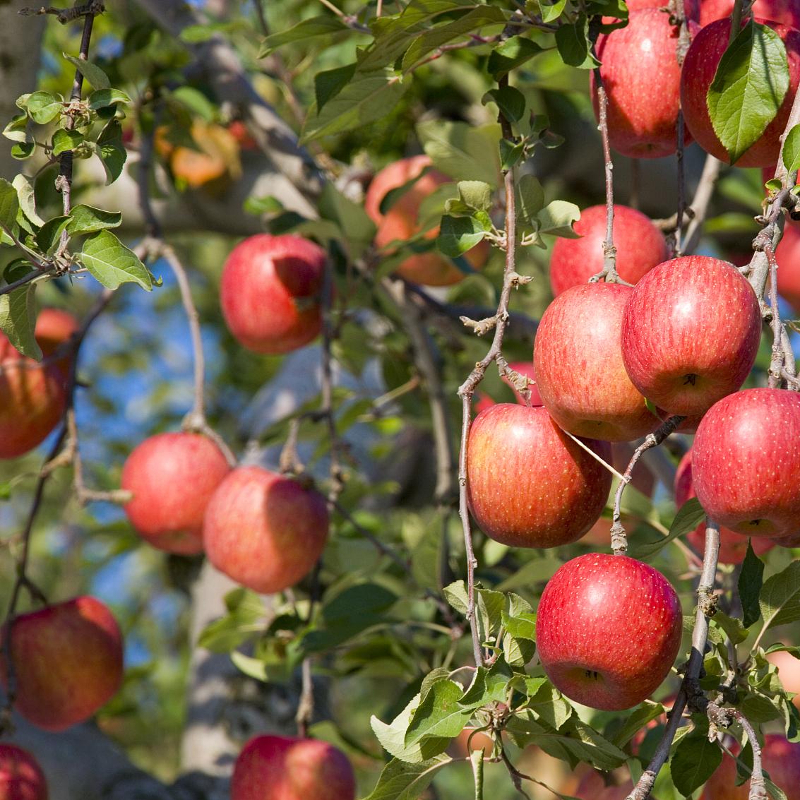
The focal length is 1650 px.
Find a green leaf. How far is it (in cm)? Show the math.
Position in the image: (748, 87)
Edge pixels: (730, 162), (765, 25)
Size in pixels = sqrt((765 - 730)^2 + (162 - 25)^2) = 141 px
Real size: about 7.4 cm
Depth = focal length * real size / size in pixels = 1650 * 7.4 / 141 = 86.6 cm
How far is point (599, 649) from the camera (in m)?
0.806
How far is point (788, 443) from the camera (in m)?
0.774
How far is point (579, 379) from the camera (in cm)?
83.5
